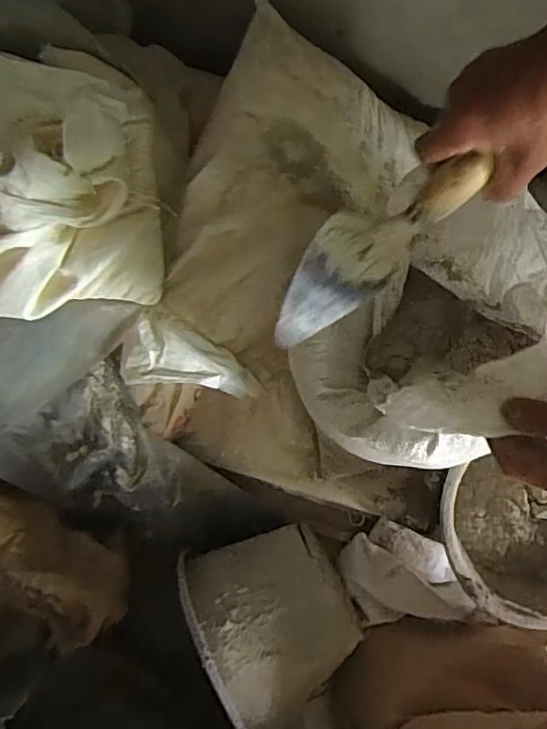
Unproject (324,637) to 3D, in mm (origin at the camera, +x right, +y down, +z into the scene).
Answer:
(68, 322, 716)

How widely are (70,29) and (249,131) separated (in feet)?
0.755

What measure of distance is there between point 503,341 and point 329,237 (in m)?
0.245

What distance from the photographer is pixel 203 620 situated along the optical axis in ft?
2.302

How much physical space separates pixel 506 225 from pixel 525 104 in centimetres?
15.8

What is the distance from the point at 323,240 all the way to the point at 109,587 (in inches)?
23.95

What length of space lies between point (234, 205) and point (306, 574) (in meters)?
0.475

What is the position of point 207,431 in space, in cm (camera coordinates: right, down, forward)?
(-9.0, 9.1, 86.0)

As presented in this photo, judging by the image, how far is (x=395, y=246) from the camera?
1.446ft

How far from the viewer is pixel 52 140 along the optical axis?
65.7cm

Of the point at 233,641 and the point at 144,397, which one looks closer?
the point at 233,641

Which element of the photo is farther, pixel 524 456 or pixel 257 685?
pixel 257 685

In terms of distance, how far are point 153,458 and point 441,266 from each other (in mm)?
441

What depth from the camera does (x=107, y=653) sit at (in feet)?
2.787

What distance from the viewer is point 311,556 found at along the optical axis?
0.741m

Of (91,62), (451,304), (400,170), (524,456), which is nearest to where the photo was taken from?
(524,456)

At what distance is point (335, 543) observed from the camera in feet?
2.822

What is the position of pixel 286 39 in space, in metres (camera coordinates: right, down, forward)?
(0.018, -0.425, 0.696)

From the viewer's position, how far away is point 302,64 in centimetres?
69.5

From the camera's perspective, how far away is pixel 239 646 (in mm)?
691

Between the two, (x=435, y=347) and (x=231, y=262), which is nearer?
(x=435, y=347)

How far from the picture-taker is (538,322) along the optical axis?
49.2 centimetres

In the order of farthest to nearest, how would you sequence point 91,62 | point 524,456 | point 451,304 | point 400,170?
point 400,170
point 91,62
point 451,304
point 524,456
